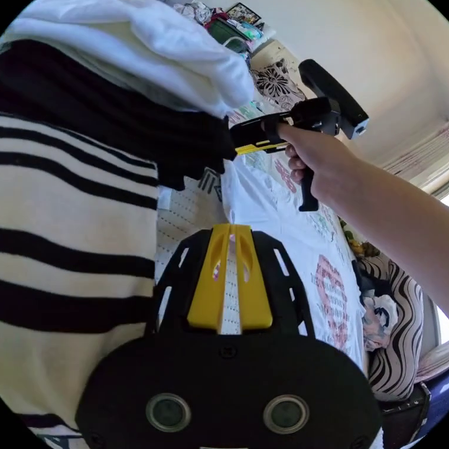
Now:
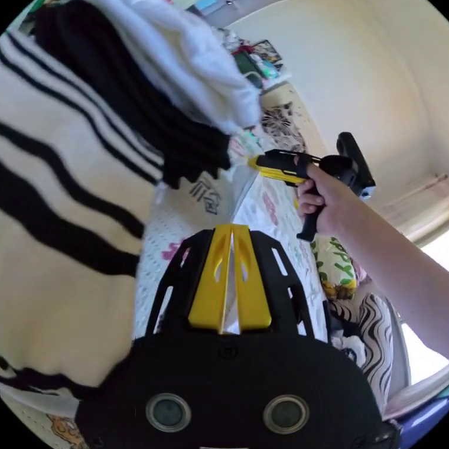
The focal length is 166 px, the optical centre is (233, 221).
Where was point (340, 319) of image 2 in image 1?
[370, 278]
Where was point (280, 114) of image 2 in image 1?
[274, 73]
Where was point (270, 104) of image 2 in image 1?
[262, 65]
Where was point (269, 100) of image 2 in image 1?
[259, 61]
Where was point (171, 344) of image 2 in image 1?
on the gripper
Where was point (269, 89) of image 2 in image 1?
[256, 50]
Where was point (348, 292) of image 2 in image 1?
[375, 248]
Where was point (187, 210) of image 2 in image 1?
[199, 205]
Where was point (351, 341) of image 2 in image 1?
[383, 300]
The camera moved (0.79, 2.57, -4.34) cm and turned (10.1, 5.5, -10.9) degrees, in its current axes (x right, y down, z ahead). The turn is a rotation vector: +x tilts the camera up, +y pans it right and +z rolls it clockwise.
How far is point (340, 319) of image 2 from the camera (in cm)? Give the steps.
Same point in image 1: (370, 278)
Lens distortion: too large to triangulate
Estimated depth ~ 86.5 cm
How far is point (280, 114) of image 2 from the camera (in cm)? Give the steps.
Same point in image 1: (274, 73)
Lens distortion: too large to triangulate
Estimated depth ~ 150.4 cm
